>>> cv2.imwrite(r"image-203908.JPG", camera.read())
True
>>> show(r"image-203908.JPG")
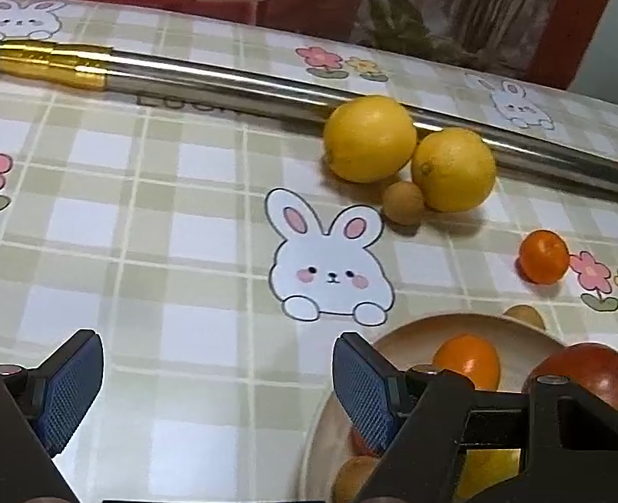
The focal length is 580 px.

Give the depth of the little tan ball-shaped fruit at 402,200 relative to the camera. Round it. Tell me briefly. It's roughly 35cm from the lens.
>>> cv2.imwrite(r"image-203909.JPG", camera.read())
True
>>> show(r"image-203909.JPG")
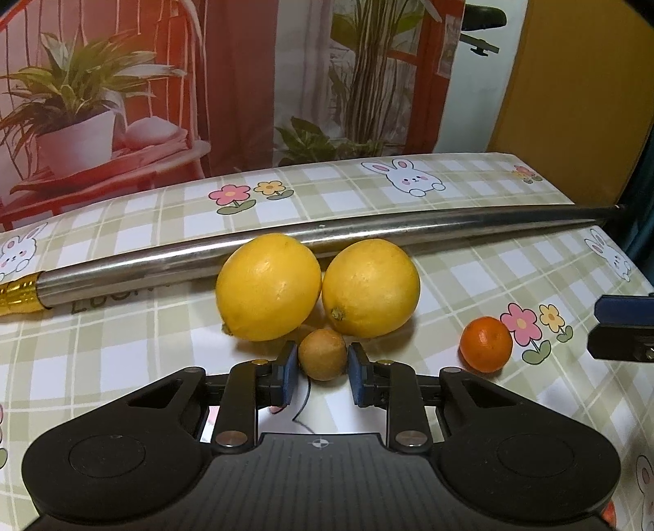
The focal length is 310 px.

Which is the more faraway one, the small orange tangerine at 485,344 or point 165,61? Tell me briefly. point 165,61
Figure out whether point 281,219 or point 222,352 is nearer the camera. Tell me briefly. That's point 222,352.
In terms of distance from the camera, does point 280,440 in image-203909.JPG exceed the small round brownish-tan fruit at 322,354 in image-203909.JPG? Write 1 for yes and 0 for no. 0
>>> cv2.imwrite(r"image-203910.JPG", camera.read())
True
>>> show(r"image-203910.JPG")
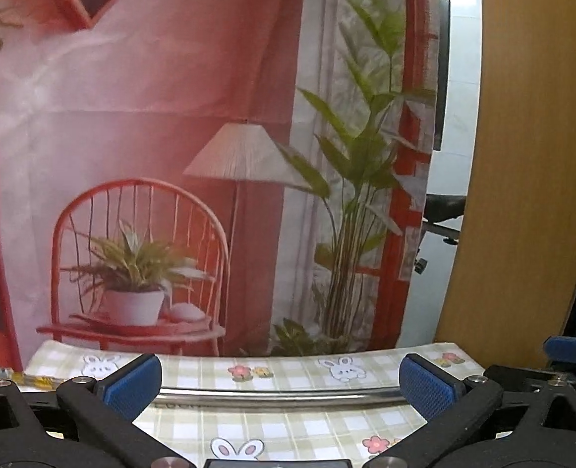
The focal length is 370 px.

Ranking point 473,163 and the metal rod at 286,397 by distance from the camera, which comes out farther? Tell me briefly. Point 473,163, it's more distant.
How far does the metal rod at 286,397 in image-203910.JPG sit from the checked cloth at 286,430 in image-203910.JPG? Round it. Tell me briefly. approx 6cm
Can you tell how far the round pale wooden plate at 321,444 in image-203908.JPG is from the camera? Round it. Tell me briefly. I'd estimate 22cm.
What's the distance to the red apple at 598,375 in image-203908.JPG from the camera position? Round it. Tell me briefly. 24cm, roughly.
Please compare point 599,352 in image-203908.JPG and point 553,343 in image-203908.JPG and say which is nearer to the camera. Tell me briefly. Point 599,352 in image-203908.JPG is closer.
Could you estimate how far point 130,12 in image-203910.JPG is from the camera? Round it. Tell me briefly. Around 63cm.
